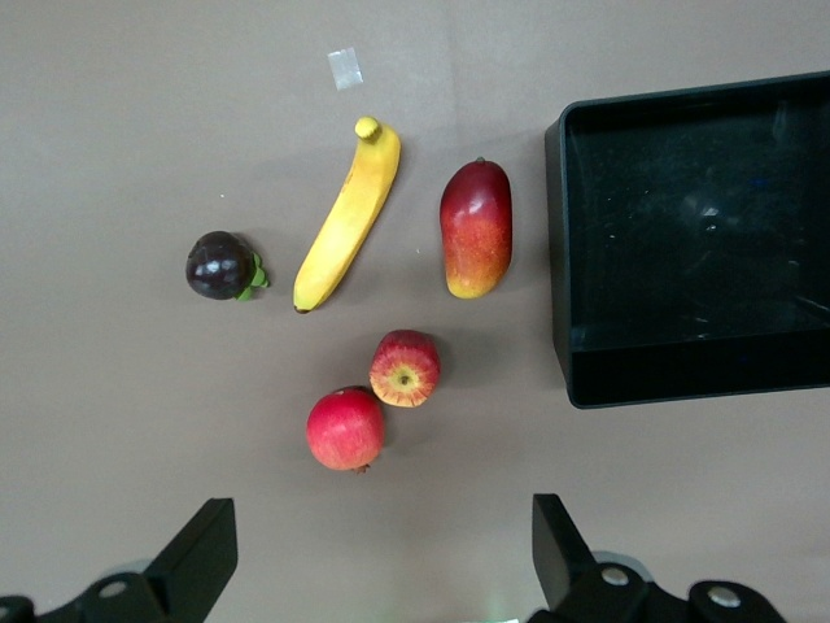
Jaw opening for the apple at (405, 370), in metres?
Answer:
0.063m
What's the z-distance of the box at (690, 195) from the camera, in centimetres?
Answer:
45.7cm
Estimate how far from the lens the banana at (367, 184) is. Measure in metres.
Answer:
0.432m
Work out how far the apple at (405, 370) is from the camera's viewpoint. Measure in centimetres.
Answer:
45.9cm
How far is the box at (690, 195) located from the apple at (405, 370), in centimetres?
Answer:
30.7cm
